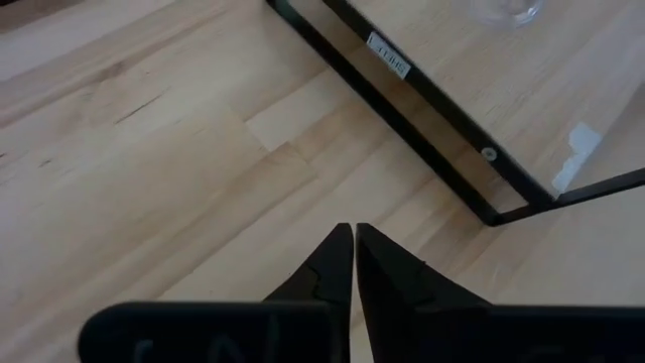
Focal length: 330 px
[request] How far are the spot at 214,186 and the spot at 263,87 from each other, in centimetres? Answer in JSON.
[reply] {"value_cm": 6.6}
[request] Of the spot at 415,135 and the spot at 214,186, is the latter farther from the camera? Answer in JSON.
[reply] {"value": false}
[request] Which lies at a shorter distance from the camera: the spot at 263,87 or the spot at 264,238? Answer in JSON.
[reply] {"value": "spot at 264,238"}
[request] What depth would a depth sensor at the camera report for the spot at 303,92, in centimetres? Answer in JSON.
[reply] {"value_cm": 19.5}
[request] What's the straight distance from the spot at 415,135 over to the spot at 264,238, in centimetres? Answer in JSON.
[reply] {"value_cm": 10.9}
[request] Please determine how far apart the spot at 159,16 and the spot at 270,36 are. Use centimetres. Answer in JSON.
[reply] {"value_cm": 6.6}
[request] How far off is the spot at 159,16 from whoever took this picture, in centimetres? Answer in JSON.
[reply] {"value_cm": 19.2}
